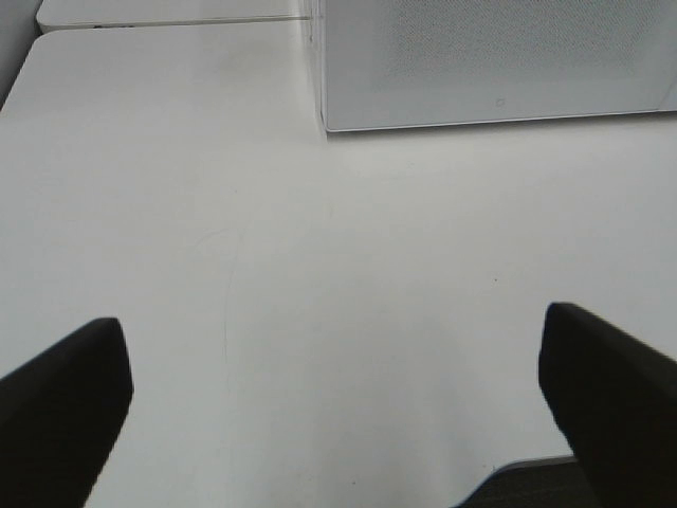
where's the white microwave at 403,62 from the tool tip, lateral vertical and depth
No need to be exact. Answer in a sentence.
=> To land the fingertips on the white microwave at 403,62, translate the gripper 3 inches to the right, 2 inches up and 15 inches forward.
